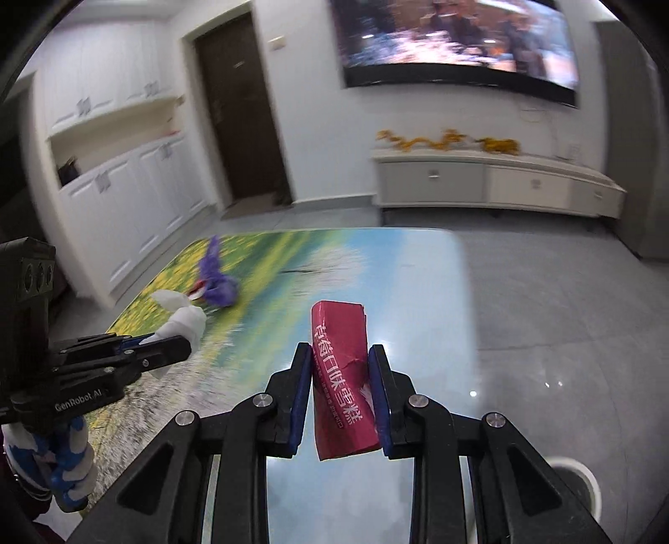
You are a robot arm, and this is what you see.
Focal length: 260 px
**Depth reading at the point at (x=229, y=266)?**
In this image, the depth of the point at (x=229, y=266) is roughly 42.3 cm.

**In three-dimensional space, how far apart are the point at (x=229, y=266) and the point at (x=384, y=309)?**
distance from the point at (x=229, y=266) to the point at (x=384, y=309) is roughly 28.6 cm

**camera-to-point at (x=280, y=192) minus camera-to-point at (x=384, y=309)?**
Along the viewing axis, the point at (x=280, y=192) lies beyond the point at (x=384, y=309) by 177.8 cm.

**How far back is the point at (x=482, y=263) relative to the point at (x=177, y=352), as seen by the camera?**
The point at (x=482, y=263) is more remote from the camera than the point at (x=177, y=352) by 89.6 cm.

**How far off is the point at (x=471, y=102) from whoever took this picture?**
Relative to the camera, the point at (x=471, y=102) sits at a depth of 109.2 cm.

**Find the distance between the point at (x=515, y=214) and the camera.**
From where the picture was taken, the point at (x=515, y=214) is about 137.4 cm away.

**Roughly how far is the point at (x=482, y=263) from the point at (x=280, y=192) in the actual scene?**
Measured in 3D, the distance from the point at (x=482, y=263) to the point at (x=280, y=192) is 168.6 cm.

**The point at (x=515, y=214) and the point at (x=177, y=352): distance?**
The segment joining the point at (x=515, y=214) and the point at (x=177, y=352) has a length of 184.0 cm.

